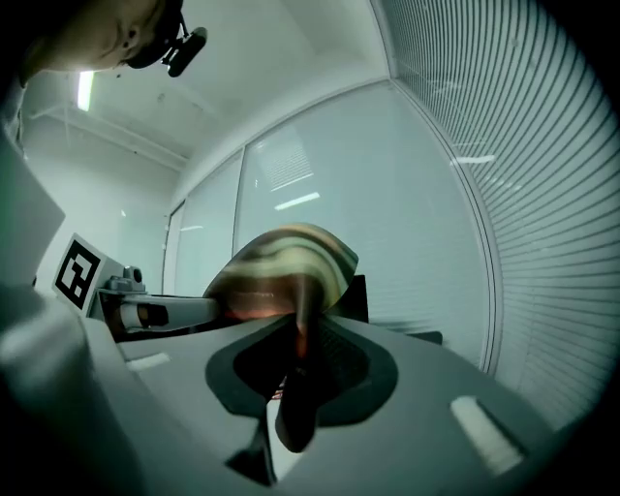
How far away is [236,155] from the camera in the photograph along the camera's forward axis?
3.507ft

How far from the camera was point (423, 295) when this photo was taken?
1.298 feet

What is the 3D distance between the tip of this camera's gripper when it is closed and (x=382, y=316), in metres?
0.46

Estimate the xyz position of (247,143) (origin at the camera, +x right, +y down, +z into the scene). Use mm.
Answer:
(-516, -838, 1011)

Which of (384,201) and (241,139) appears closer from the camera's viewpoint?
(384,201)

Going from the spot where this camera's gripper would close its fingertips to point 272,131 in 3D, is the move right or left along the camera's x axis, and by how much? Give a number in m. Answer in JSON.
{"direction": "left", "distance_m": 0.271}

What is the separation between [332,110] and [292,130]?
0.938 ft

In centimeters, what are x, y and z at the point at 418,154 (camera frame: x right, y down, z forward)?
(44.2, -37.1, 45.8)

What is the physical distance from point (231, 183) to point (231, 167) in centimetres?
20.4

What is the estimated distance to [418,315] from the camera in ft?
1.28

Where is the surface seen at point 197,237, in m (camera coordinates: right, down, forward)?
(-1.031, -0.071, 1.144)

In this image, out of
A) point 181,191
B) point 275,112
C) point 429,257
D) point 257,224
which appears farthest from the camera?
point 181,191

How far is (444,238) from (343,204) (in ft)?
1.29

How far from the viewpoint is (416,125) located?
1.536ft

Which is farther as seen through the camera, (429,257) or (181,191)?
(181,191)

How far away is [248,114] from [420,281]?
1950 millimetres

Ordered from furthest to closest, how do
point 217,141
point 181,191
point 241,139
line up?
point 181,191 > point 217,141 > point 241,139

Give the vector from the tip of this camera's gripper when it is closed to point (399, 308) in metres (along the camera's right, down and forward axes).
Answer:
(0.306, 0.158, 0.318)

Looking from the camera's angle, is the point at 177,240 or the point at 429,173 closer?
the point at 429,173

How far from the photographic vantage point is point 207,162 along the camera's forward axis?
1387mm

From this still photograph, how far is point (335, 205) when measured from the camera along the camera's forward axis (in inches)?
23.33

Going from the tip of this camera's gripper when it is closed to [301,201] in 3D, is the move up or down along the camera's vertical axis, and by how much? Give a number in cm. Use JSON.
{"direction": "up", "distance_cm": 25.8}

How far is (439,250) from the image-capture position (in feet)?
1.29

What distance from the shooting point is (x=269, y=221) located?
74.7 cm

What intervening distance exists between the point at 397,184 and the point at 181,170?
3523mm

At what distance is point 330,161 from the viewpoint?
0.64 metres

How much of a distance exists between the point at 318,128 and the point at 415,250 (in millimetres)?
806
